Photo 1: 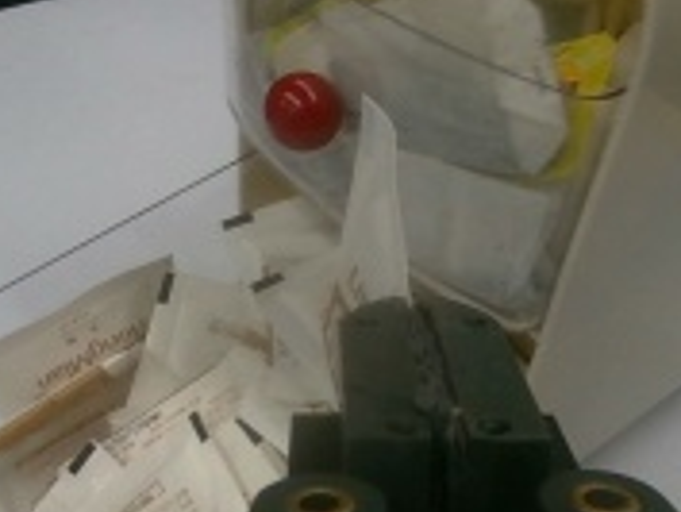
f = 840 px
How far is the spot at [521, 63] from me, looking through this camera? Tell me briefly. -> I'd say 15.2 centimeters.
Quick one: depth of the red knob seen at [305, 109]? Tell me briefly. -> 18.1 centimeters from the camera.
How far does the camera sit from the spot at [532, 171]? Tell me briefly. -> That's 16.1 centimeters.
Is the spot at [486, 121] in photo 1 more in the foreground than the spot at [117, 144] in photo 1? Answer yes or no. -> yes
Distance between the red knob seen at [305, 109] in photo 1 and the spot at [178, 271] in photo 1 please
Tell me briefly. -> Just about 9.3 centimeters.
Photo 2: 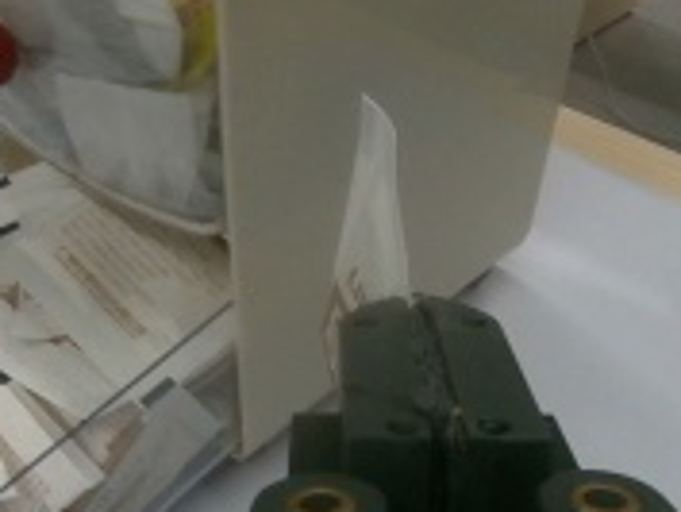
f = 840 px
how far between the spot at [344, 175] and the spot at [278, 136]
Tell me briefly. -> Around 3.1 centimeters, point to point.
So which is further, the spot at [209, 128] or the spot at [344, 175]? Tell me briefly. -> The spot at [344, 175].
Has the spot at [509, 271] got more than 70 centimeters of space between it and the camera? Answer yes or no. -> no
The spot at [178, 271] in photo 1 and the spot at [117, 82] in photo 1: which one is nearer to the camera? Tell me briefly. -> The closer one is the spot at [178, 271] in photo 1.
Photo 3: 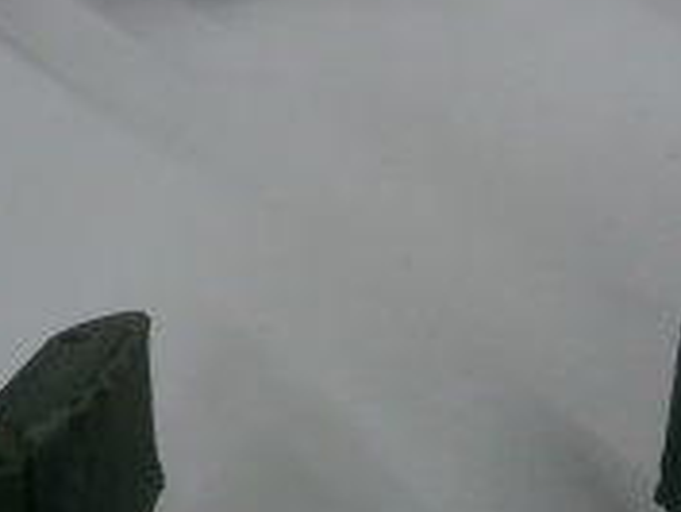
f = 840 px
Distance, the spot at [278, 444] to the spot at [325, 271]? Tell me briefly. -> Somewhere around 2.9 centimeters.
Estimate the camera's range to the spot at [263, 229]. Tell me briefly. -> Maybe 13.9 centimeters.
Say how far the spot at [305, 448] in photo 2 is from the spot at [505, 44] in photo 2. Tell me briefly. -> Approximately 18.8 centimeters.
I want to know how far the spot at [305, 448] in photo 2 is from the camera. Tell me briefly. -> Somewhere near 8.9 centimeters.
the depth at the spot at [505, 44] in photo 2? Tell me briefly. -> Maybe 25.0 centimeters.
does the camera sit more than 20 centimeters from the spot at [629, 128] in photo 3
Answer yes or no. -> no
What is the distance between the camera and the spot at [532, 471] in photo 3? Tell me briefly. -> It's roughly 11.7 centimeters from the lens.
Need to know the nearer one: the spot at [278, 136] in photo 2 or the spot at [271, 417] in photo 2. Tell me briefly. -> The nearer one is the spot at [278, 136] in photo 2.
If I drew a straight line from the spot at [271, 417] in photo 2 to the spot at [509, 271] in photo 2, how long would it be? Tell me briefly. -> Straight line: 14.2 centimeters.
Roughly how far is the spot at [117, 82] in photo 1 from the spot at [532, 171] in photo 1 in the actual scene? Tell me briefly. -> Roughly 34.0 centimeters in a straight line.
